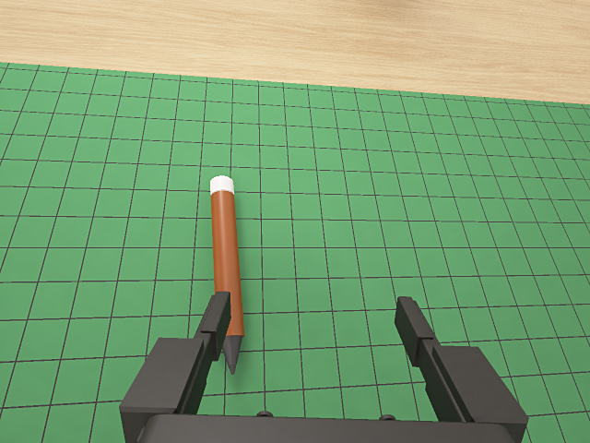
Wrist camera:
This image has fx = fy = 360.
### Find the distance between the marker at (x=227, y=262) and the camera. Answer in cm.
Approximately 21.5 cm.

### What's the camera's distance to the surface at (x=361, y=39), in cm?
Approximately 150.1 cm.

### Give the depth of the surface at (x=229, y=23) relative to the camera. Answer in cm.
Approximately 142.6 cm.

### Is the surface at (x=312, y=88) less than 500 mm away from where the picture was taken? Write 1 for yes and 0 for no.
1

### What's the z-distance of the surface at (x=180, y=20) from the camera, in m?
Approximately 1.392 m.

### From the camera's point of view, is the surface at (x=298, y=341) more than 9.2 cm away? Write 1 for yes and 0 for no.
1

